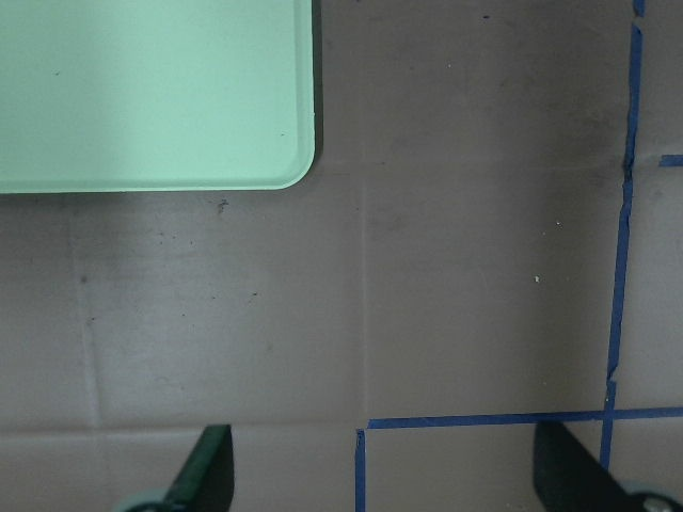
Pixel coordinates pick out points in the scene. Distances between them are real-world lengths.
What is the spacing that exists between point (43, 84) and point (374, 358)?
0.362 metres

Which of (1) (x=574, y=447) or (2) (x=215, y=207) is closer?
(1) (x=574, y=447)

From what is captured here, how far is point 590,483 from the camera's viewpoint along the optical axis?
0.112m

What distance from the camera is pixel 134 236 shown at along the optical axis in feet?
1.405

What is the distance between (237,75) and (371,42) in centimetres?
11.3

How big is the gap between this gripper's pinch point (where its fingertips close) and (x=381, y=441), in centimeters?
32.9

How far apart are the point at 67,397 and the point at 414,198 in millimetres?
361

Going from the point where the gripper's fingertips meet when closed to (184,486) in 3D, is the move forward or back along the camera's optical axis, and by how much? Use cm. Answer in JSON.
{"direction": "back", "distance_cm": 4.8}

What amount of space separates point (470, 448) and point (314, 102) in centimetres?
34.7

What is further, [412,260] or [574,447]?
[412,260]

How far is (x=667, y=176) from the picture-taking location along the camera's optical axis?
0.432 metres

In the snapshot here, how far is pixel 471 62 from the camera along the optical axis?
41.2cm

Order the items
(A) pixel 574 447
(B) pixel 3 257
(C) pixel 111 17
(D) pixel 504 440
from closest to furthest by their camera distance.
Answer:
1. (A) pixel 574 447
2. (C) pixel 111 17
3. (B) pixel 3 257
4. (D) pixel 504 440

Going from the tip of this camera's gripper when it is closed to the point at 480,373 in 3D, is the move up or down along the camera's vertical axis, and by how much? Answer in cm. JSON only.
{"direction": "down", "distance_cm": 5.1}

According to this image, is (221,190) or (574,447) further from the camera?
(221,190)

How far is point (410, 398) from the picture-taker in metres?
0.461

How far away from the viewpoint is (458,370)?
1.501 feet

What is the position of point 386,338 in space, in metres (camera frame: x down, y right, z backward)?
(0.075, 0.039, -0.450)

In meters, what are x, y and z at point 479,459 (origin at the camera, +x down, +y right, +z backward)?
(0.194, 0.130, -0.473)

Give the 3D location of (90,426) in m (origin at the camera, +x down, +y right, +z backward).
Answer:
(0.157, -0.234, -0.457)

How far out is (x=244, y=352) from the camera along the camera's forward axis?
44.9 cm

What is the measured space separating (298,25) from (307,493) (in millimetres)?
420

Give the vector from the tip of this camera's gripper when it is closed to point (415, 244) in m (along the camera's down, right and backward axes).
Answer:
(-0.068, 0.051, -0.276)

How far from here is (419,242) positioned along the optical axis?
17.18 inches

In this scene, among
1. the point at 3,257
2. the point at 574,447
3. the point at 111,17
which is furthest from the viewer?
the point at 3,257

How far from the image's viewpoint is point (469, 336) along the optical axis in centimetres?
45.2

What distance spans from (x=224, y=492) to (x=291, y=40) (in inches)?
14.15
